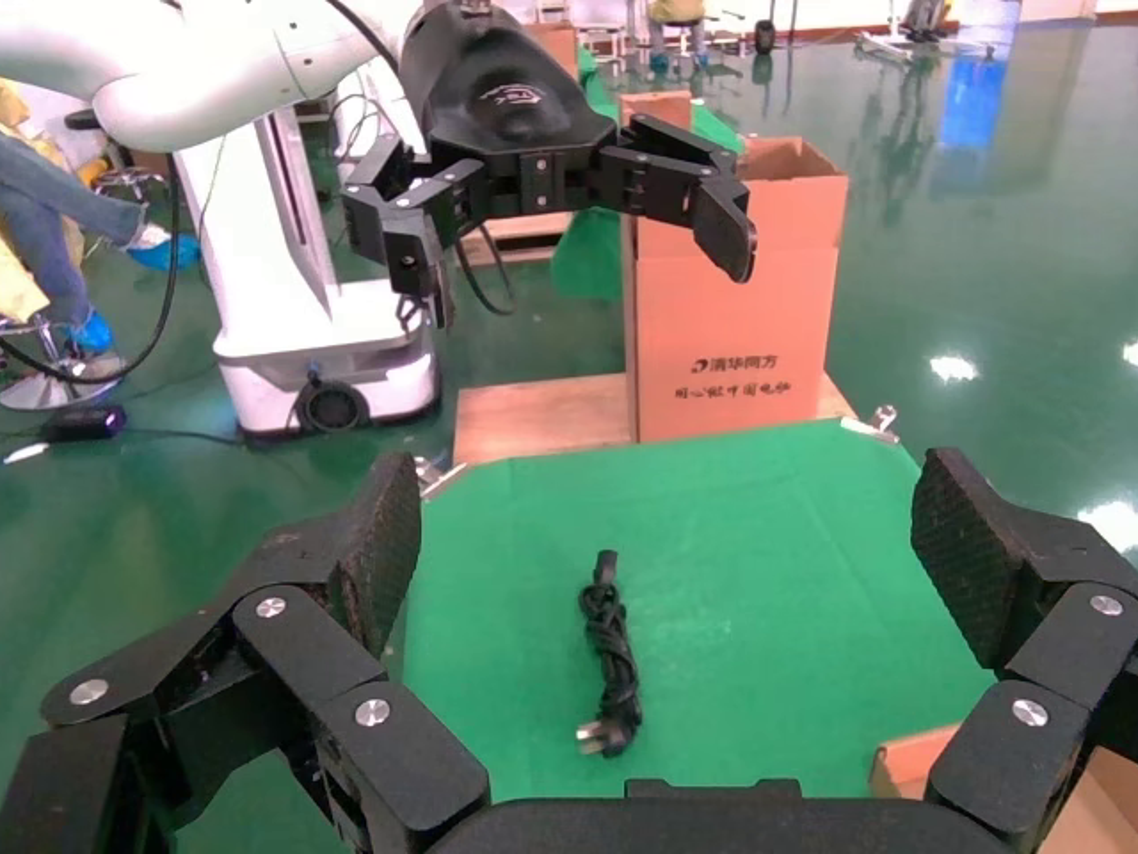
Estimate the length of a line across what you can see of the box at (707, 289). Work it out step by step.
Actual span ≈ 39.6 cm
Edge pixels: (624, 292), (832, 286)
Span in pixels = sqrt((832 - 624)^2 + (292 - 286)^2) = 208 px
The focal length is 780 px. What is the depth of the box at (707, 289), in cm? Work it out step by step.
Depth = focal length * actual span / span in pixels = 780 * 39.6 / 208 = 148.5 cm
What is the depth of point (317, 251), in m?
2.064
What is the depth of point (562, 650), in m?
0.710
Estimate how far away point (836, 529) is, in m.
0.836
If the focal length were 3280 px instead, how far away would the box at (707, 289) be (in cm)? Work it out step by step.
Depth = focal length * actual span / span in pixels = 3280 * 39.6 / 208 = 624.5 cm
